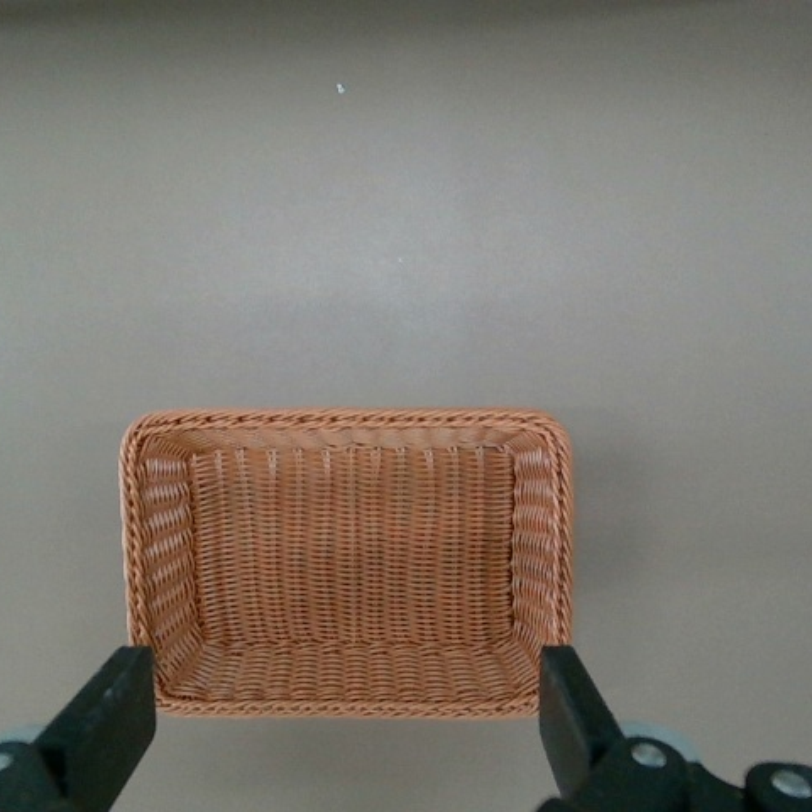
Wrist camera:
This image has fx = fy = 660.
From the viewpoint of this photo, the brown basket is 56 centimeters away.
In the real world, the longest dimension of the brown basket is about 34 centimeters.
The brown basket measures 24 centimeters across.
